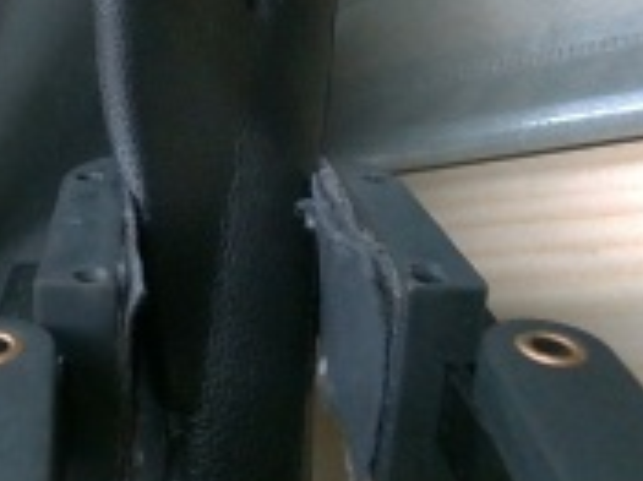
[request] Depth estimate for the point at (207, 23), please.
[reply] 10.1 cm
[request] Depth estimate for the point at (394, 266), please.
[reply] 7.8 cm
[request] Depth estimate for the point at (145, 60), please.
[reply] 9.4 cm
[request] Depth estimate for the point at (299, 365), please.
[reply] 9.4 cm
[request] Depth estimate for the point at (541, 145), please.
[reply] 18.9 cm
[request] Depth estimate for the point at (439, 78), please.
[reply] 20.7 cm
